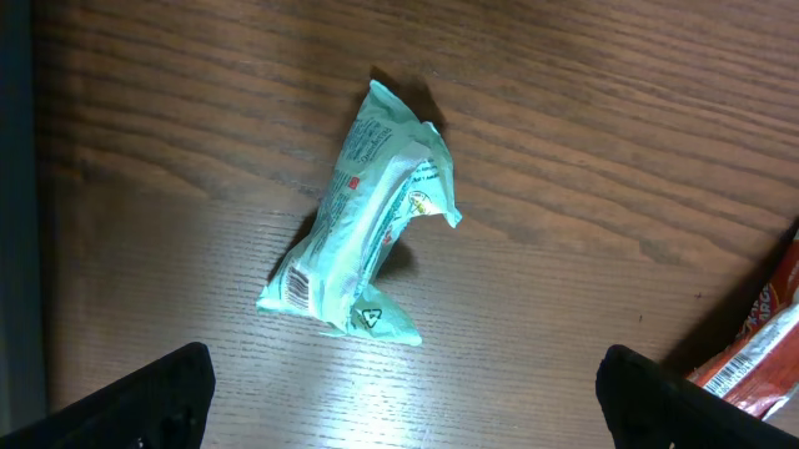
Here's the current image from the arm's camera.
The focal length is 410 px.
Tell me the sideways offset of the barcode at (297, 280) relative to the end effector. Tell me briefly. For the barcode at (297, 280): 46 mm to the left.
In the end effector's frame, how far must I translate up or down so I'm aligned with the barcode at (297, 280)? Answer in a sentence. The gripper's vertical error to the barcode at (297, 280), expressed in its own frame, is 30 mm down.
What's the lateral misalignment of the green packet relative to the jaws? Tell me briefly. Maybe 5 mm to the left.
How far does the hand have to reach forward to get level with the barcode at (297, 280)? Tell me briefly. 81 mm from the fingertips.
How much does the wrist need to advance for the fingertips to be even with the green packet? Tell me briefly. Around 87 mm to go.
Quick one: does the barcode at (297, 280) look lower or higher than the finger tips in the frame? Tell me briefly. The barcode at (297, 280) is higher in the frame.
